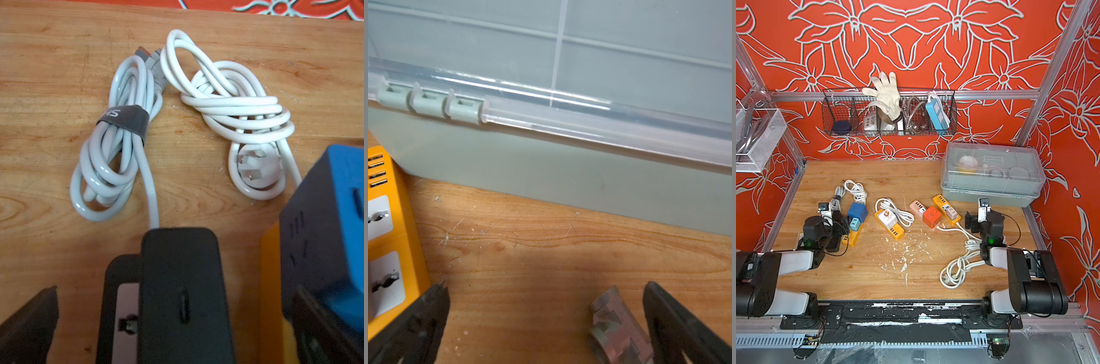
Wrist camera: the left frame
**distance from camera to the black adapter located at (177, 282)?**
approximately 7.4 cm

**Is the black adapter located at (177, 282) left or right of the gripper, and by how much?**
0.2 cm to the right

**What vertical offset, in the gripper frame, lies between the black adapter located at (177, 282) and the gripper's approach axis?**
2.4 cm up

